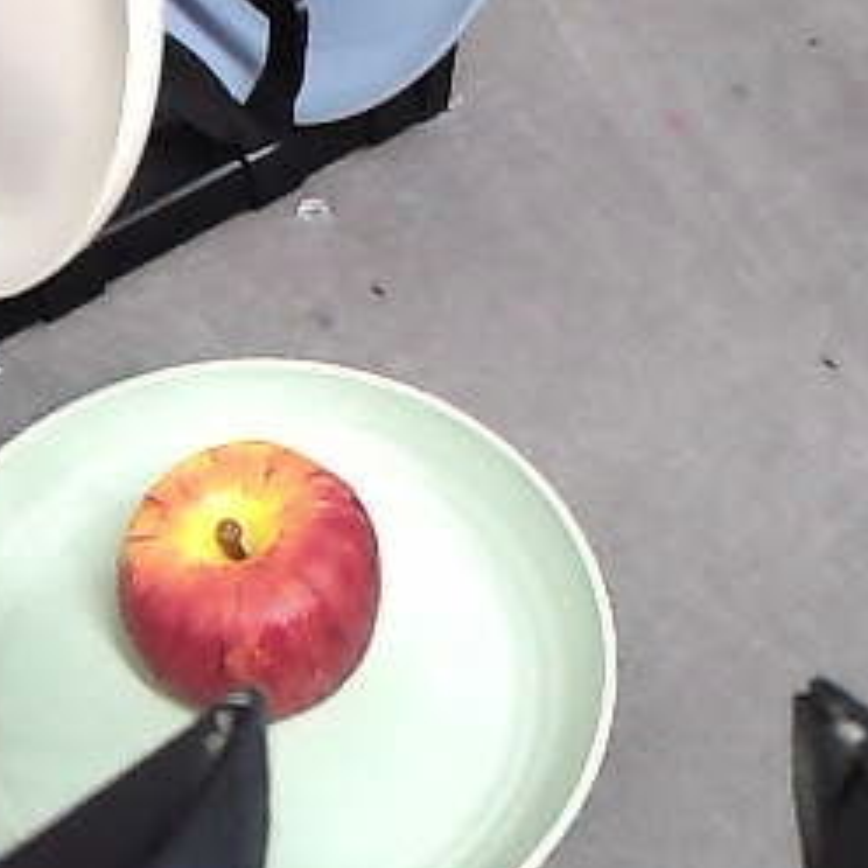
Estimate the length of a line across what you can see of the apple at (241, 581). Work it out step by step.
Real span ≈ 6.9 cm
Edge pixels: (120, 581), (379, 581)
Apparent span = 379 - 120 = 259 px
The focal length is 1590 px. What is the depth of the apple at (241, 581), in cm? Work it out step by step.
Distance from the camera = focal length · real span / apparent span = 1590 · 6.9 / 259 = 42.4 cm
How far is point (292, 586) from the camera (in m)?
0.42
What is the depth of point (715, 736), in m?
0.48
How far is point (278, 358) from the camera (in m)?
0.54
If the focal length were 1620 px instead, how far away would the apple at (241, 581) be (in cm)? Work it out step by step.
Distance from the camera = focal length · real span / apparent span = 1620 · 6.9 / 259 = 43.2 cm
